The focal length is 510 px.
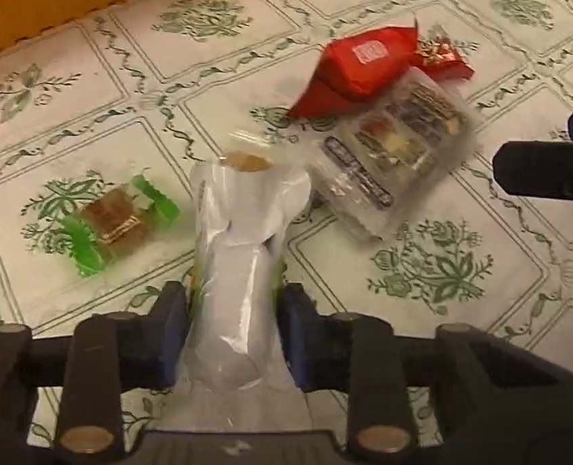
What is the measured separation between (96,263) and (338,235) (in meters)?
0.091

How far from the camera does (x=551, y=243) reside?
0.201 metres

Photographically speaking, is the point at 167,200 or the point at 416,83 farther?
the point at 416,83

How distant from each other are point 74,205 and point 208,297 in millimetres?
83

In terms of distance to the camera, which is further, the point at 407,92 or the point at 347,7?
the point at 347,7

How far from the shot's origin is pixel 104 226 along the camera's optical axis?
171 mm

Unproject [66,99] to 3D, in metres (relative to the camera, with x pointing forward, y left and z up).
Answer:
(0.219, 0.104, 0.062)

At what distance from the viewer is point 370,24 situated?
26.6 centimetres

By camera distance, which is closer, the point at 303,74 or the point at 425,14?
the point at 303,74

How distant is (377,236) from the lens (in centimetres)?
18.5

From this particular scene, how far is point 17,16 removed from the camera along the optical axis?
0.716 feet

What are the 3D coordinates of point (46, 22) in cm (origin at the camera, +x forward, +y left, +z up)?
(23.7, 13.0, 11.3)

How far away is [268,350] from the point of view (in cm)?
14.0

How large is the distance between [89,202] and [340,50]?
0.118m

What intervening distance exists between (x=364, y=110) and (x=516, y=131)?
0.297ft

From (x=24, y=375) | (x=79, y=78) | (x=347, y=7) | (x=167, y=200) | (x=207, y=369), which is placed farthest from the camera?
(x=347, y=7)

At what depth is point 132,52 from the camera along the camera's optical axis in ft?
0.785

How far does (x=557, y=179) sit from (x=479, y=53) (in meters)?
0.149

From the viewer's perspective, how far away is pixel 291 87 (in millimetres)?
235

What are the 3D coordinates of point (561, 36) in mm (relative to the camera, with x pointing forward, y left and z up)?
(286, -189, 124)

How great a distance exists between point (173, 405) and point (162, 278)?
0.163 feet

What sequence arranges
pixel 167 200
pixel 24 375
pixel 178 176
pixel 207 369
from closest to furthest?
pixel 24 375 → pixel 207 369 → pixel 167 200 → pixel 178 176

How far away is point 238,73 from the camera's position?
23.7 cm
